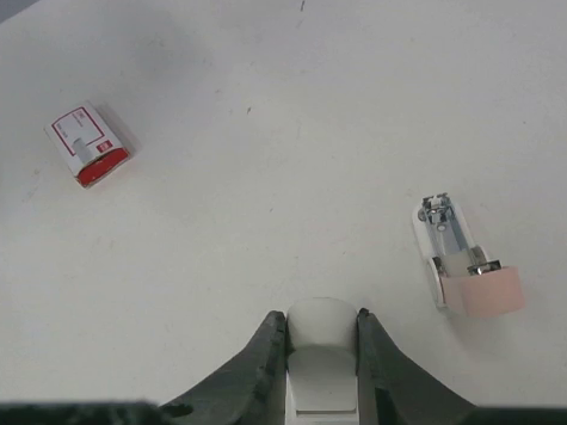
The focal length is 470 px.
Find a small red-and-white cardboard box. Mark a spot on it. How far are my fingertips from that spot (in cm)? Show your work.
Where the fingertips would meet: pixel (324, 323), depth ≈ 14.9 cm
Small red-and-white cardboard box: pixel (90, 146), depth ≈ 31.8 cm
Ahead = object depth - fingertip depth = 31.8 - 14.9 = 16.9 cm
Right of the fingertips ≈ -16.3 cm
Down from the fingertips ≈ -10.2 cm
Straight-line distance = √(ahead² + right² + down²) = √(16.9² + (-16.3)² + (-10.2)²) = 25.6 cm
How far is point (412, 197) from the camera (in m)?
0.268
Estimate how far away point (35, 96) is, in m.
0.380
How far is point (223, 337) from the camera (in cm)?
25.0
